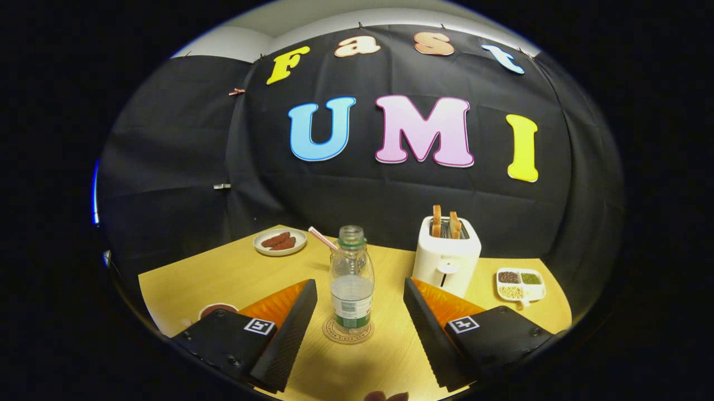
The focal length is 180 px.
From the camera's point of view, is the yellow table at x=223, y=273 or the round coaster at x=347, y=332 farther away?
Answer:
The yellow table sits farther back.
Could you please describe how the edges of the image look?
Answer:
Black, outside a curved fisheye view
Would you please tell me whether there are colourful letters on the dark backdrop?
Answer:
Yes, there are colourful letters on the dark backdrop.
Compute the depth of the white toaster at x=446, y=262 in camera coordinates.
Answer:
The camera is 10.1 inches from the white toaster at x=446, y=262.
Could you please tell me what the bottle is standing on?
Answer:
A round coaster
